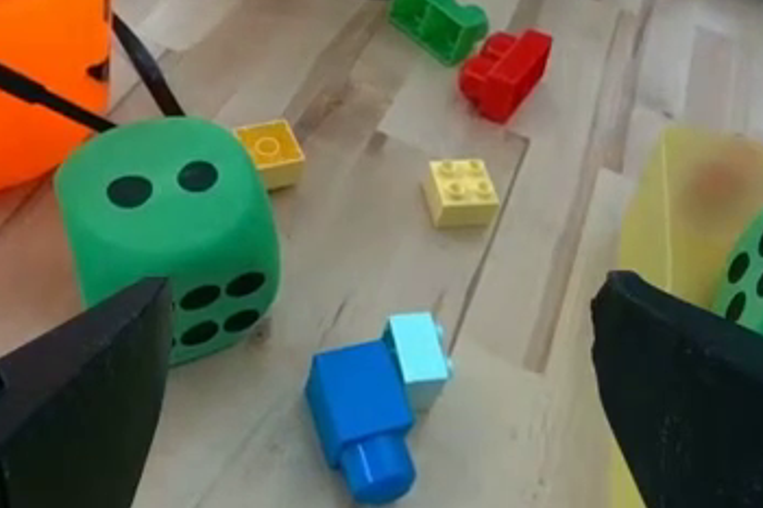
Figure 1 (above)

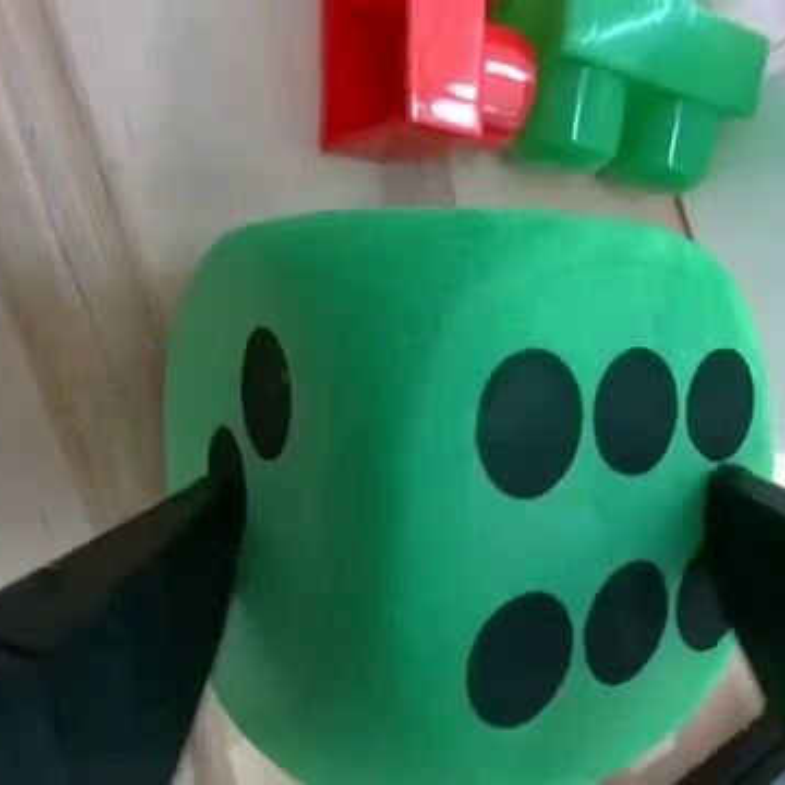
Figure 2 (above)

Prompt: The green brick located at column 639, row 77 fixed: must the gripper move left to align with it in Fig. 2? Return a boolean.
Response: false

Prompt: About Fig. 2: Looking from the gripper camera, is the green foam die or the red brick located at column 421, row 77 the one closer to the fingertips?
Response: the green foam die

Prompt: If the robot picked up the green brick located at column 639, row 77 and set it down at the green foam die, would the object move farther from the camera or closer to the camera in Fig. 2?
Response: closer

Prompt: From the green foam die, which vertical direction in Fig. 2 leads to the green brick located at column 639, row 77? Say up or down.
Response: up

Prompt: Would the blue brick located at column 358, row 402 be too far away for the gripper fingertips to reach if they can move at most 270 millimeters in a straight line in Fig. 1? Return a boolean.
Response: false

